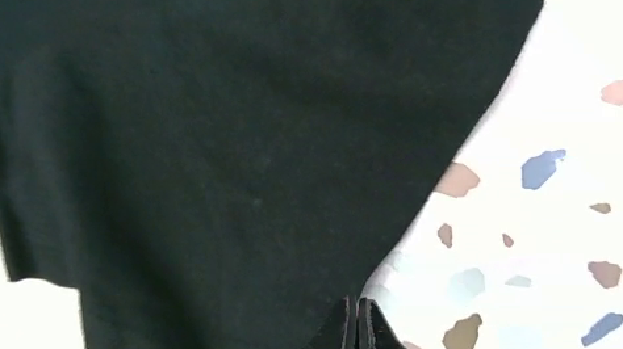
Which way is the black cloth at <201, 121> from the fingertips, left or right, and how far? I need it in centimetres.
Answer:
5.6 centimetres to the left
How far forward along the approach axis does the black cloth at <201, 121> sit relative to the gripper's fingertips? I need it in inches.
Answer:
roughly 2.8 inches
